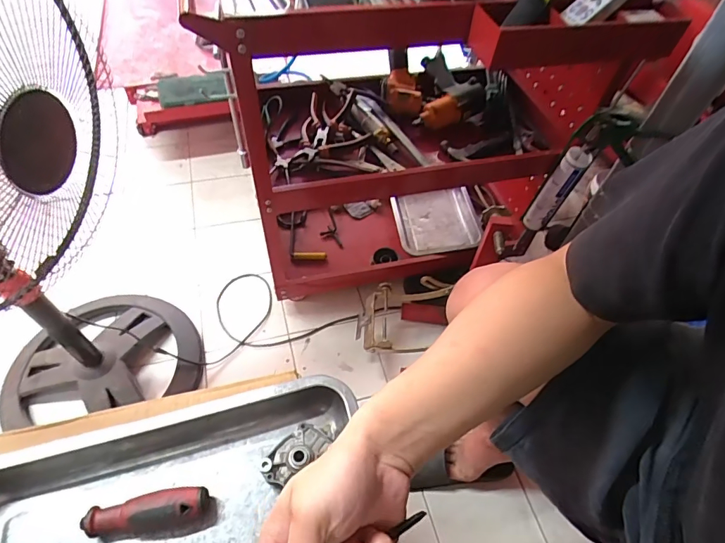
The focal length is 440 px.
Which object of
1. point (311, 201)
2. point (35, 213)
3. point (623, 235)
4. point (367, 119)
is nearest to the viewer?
point (623, 235)

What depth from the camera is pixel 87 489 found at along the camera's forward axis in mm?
436

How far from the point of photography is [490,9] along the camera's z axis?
642 mm

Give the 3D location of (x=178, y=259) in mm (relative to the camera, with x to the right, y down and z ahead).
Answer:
(-538, -36, 1273)

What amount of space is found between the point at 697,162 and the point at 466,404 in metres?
0.23

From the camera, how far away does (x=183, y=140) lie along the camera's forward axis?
146.2 cm

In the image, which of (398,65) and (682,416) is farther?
(398,65)

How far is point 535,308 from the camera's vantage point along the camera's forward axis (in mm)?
359

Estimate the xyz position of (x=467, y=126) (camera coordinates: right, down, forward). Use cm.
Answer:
(24.1, -33.4, 100.6)

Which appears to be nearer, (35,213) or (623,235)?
(623,235)

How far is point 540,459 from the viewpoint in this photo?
477 mm

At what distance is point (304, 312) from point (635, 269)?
844mm

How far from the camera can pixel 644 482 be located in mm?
418

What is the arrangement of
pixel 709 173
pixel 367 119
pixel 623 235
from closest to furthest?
1. pixel 709 173
2. pixel 623 235
3. pixel 367 119

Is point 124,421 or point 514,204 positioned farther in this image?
point 514,204

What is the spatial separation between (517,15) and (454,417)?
56.6cm

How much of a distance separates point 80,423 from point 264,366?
0.54 meters

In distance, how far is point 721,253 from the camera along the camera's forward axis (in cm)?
26.1

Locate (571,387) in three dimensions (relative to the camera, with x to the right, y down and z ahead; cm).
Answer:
(22.3, 12.4, 46.5)

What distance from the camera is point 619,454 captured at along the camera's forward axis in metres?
0.41

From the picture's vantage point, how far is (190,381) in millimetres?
968

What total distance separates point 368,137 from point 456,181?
0.21 meters

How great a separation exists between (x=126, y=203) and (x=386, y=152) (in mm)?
913
